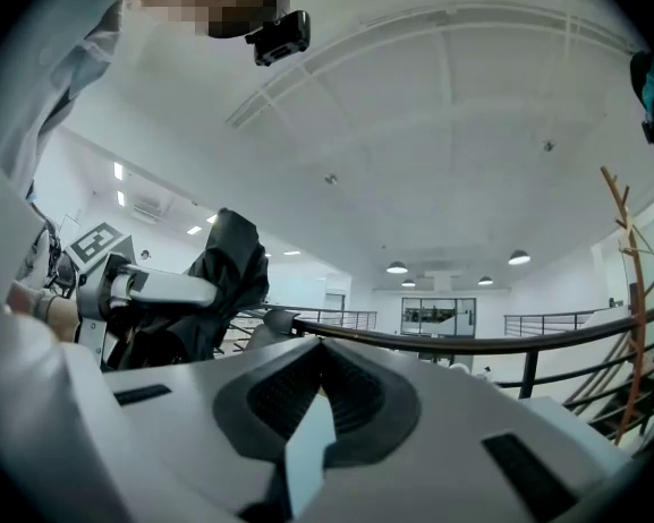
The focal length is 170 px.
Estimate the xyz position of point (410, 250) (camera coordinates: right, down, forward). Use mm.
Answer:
(2807, -343, 5390)

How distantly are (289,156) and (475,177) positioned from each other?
3.518 meters

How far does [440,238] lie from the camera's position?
449.4 centimetres

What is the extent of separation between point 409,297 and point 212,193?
23.465 feet

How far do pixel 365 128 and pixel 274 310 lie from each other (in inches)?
104.65

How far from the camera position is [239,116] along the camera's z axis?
1752mm

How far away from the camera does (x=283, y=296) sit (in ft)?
20.352

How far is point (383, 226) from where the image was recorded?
14.499 ft

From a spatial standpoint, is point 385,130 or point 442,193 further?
point 442,193

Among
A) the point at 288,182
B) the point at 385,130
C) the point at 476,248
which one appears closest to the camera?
the point at 385,130

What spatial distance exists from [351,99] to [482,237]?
16.452ft

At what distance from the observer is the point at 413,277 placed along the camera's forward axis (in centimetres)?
636.5

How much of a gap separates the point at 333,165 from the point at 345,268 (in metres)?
2.913

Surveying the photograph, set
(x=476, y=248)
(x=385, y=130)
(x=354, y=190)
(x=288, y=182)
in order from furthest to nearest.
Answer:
(x=476, y=248) > (x=354, y=190) > (x=288, y=182) > (x=385, y=130)

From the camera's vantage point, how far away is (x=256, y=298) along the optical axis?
7.61 inches

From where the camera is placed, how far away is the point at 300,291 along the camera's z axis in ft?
20.087

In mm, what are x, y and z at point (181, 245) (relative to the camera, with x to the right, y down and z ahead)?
(-5342, -556, 5129)

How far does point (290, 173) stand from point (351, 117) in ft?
4.977

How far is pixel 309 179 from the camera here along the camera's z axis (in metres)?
3.235

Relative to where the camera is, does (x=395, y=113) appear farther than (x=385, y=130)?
No

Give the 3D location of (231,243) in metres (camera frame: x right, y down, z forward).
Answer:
(-0.098, -0.017, 0.161)

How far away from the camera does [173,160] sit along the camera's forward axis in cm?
150.2

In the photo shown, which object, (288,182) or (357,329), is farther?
(288,182)
